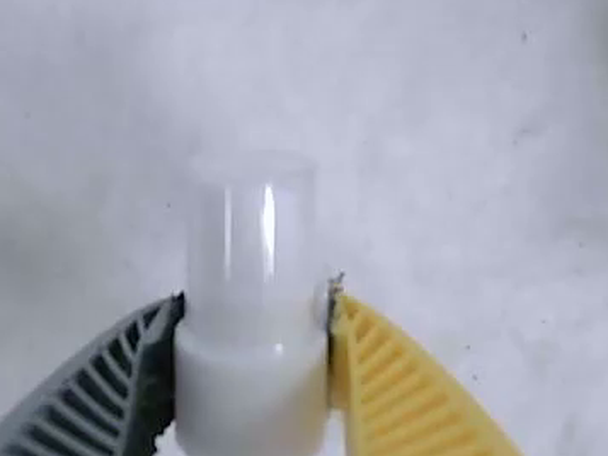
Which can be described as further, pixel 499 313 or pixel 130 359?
pixel 499 313

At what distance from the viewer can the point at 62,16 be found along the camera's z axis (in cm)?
14.4

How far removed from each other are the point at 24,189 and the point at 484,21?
0.096m

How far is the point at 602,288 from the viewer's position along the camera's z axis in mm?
158

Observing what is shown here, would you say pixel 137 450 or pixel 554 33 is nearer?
pixel 137 450

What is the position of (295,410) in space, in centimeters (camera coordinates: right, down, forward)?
(-0.1, 2.8, 11.8)

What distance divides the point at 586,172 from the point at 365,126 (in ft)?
0.150

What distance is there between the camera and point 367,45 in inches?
5.95

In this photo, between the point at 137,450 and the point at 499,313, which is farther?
the point at 499,313

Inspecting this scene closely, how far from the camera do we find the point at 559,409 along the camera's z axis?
15.8cm

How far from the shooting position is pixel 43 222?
0.145 metres

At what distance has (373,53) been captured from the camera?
0.151 meters

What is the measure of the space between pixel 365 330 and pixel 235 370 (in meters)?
0.022

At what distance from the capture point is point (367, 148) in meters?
0.152

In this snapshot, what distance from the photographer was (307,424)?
0.393 feet

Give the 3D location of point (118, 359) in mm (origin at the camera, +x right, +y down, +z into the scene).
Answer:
(-28, 20, 115)

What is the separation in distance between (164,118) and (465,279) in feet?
0.222

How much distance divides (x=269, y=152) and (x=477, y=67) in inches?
1.77

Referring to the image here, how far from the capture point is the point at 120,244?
147 millimetres

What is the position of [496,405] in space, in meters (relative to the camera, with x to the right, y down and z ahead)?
(0.038, 0.035, 0.156)

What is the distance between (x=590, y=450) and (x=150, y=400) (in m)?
0.094
